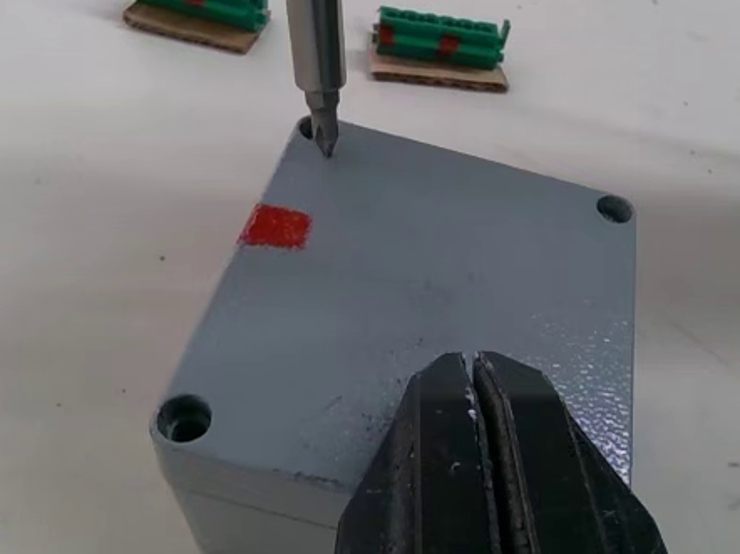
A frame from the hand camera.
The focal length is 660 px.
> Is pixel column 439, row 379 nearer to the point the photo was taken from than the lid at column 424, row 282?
yep
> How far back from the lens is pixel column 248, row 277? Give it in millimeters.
roughly 112 millimeters
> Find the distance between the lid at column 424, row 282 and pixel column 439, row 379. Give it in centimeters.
roughly 3.2 centimeters
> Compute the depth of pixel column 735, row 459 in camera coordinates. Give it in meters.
roughly 0.161 meters
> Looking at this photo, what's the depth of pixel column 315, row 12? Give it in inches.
roughly 4.5 inches
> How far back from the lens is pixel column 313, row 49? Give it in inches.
roughly 4.7 inches
